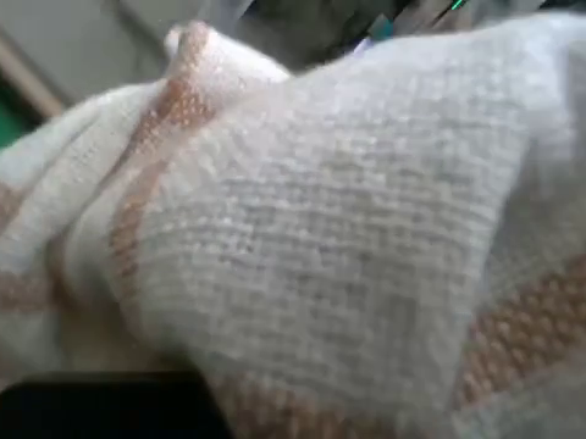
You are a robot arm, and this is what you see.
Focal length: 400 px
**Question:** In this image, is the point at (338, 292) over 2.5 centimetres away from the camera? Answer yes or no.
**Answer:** Yes.

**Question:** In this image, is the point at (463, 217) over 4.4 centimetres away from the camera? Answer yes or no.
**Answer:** Yes.

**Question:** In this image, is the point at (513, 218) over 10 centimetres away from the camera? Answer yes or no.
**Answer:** No.

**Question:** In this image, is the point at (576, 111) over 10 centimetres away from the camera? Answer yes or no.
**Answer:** No.

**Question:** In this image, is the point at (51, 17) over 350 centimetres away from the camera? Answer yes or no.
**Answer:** No.

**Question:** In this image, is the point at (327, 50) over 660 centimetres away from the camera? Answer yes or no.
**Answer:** No.

